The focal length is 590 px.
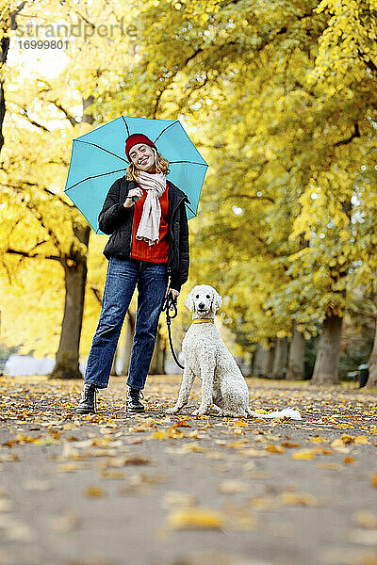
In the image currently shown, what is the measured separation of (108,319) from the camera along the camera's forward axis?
5375 mm

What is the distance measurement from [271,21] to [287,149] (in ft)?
8.02

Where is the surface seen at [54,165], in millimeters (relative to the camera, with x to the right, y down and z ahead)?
(-3417, -2985, 14953)

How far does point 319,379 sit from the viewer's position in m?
18.4

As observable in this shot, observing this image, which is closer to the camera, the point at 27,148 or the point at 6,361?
the point at 27,148

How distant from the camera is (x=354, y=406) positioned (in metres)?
8.77

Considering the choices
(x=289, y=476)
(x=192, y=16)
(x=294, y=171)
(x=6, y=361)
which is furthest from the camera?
(x=6, y=361)

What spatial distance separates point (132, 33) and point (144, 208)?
728 centimetres

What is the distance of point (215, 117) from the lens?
57.9ft

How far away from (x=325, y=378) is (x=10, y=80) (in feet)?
41.6

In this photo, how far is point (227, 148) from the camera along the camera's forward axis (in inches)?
769

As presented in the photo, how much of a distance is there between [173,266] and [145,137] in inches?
51.2

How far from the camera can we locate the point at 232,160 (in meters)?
19.4

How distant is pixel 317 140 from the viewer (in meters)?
11.0

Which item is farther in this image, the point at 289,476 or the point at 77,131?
the point at 77,131

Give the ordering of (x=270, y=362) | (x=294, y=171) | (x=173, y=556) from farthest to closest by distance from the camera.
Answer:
1. (x=270, y=362)
2. (x=294, y=171)
3. (x=173, y=556)

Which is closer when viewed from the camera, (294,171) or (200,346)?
(200,346)

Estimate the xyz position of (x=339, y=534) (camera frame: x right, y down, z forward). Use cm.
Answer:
(50, 84, 195)

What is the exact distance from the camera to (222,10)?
951 centimetres

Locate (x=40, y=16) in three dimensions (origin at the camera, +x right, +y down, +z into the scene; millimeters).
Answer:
(-2743, -4951, 10930)

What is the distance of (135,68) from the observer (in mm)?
10320

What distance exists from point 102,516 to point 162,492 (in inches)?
16.3

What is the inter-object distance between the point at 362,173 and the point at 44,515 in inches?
422
